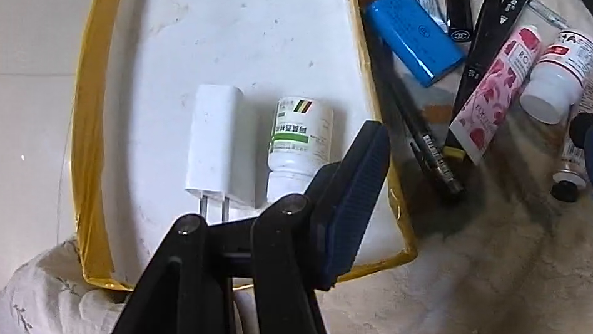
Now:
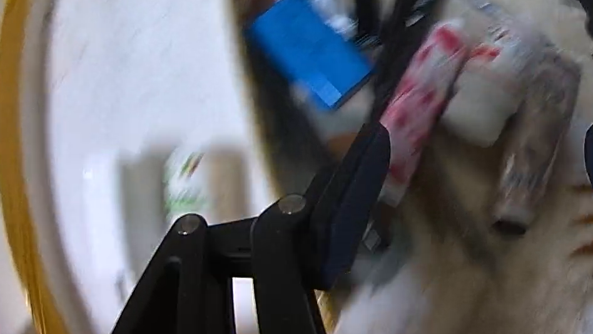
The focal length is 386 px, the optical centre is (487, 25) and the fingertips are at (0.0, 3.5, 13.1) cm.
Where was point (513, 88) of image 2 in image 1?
[576, 82]
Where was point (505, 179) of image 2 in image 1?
[564, 154]
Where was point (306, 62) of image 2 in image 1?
[409, 44]
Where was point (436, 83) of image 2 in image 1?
[517, 71]
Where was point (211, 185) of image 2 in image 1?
[316, 128]
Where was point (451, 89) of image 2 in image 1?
[528, 78]
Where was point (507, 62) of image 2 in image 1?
[573, 59]
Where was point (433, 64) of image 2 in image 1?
[515, 56]
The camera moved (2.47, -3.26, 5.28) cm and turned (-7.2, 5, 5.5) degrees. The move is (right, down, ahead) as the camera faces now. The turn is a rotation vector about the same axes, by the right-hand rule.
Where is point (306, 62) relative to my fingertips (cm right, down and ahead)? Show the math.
In image 1: (409, 44)
Lens distortion: too large to triangulate
Depth by eye ≈ 18.5 cm
Right of the camera ≈ -9.4 cm
Down from the camera ≈ 1.9 cm
Offset = (right, down, depth) - fingertips = (-9.4, 1.9, 18.5) - (0.0, 3.5, 13.1) = (-9.4, -1.6, 5.4) cm
Between the fingers? no
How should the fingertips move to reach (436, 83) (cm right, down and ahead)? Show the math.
In image 1: (517, 71)
Lens distortion: small
With the camera's turn undone = (517, 71) rotated by (7.2, -5, -5.5) degrees = (485, 21)
Parallax in y = 21 - 83 = -62 px
Pixels from centre = 21 - 25 = -4 px
Depth = (focal length * move down - pixels from centre * move ahead) / parallax = (386 * (-3.26) - (-4) * 5.28) / (-62) = (-1258.36 - (-21.12)) / (-62) = -1237.24 / (-62) = 20.0 cm
Right of the camera = (x - centre x) * depth / focal length = (436 - 487) * 20.0 / 386 = -2.6 cm
Down from the camera = (y - centre y) * depth / focal length = (83 - 25) * 20.0 / 386 = 3.0 cm
Offset = (right, down, depth) - fingertips = (-2.6, 3.0, 20.0) - (0.0, 3.5, 13.1) = (-2.6, -0.5, 6.9) cm
Between the fingers? no
